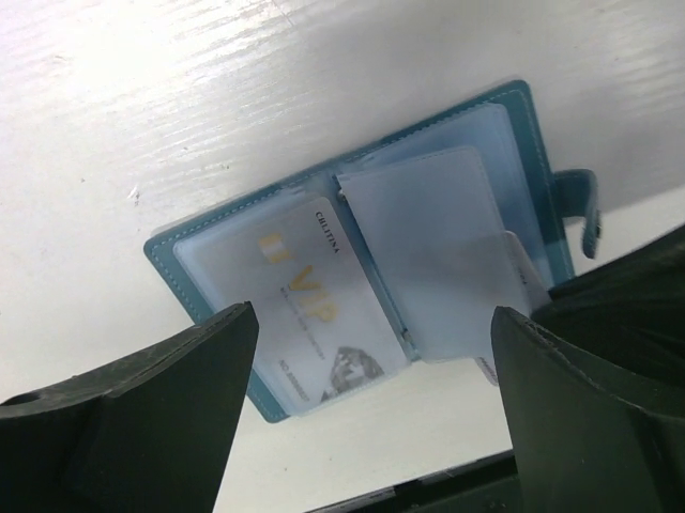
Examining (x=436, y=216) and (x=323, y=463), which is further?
(x=323, y=463)

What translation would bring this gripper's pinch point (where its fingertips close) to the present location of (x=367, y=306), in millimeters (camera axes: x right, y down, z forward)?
(0, 2, 42)

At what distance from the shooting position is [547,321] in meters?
0.15

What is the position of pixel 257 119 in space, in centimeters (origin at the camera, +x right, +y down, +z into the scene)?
(-3.0, -4.9, 17.1)

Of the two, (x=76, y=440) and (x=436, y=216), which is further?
(x=436, y=216)

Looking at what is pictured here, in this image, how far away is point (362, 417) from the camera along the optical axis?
0.766 feet

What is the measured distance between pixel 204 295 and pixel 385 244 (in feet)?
0.25

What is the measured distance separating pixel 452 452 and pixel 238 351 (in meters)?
0.17

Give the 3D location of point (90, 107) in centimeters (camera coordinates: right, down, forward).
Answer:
(-8.6, -5.1, 16.9)

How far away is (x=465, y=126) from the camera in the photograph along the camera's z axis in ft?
0.54

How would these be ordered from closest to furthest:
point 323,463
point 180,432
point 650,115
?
1. point 180,432
2. point 650,115
3. point 323,463

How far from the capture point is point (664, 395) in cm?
7.1

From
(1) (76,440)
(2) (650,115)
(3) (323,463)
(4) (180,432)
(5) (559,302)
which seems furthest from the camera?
(3) (323,463)

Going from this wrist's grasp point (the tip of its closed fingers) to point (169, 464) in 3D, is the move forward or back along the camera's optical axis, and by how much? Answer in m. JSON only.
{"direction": "back", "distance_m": 0.053}

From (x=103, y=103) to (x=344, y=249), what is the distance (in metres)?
0.10

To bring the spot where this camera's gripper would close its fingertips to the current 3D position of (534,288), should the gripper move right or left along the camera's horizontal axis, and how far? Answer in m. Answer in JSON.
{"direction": "right", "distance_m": 0.059}

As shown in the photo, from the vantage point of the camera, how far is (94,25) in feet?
0.52

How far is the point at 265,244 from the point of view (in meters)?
0.18

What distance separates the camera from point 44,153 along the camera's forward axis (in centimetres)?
17.6

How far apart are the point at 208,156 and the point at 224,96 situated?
0.02m

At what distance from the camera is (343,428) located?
0.24m

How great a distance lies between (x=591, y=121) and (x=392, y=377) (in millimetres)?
143

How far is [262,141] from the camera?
0.17 meters

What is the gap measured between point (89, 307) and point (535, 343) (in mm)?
179

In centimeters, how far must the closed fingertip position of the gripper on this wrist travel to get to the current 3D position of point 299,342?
5.9

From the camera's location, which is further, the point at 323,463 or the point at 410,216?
the point at 323,463

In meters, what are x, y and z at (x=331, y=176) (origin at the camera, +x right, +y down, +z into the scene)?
(-0.004, -0.030, 0.175)
